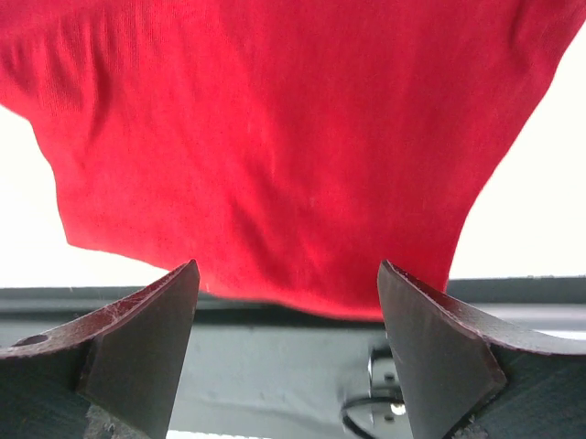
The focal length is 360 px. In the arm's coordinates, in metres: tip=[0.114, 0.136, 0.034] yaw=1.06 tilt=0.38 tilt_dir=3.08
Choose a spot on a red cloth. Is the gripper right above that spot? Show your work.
Red cloth: at (287, 144)
Spot straight below the gripper: (293, 247)
Offset right in the image ≈ -0.002 m
Offset up in the image ≈ 0.047 m
Image right, in the arm's axes = (cos(yaw), sin(yaw)) = (cos(1.06), sin(1.06)) = (0.489, 0.872)
Image up, in the arm's axes = (-sin(yaw), cos(yaw)) = (-0.872, 0.489)
Move = offset right * image right + offset up * image up = -0.002 * (0.489, 0.872) + 0.047 * (-0.872, 0.489) = (-0.042, 0.021) m
Target = tip + move = (0.114, 0.136) + (-0.042, 0.021) = (0.072, 0.157) m
Distance to move = sqrt((-0.042)^2 + 0.021^2) = 0.047 m
Lined up (within 0.02 m)? 0.047 >= 0.02, so no
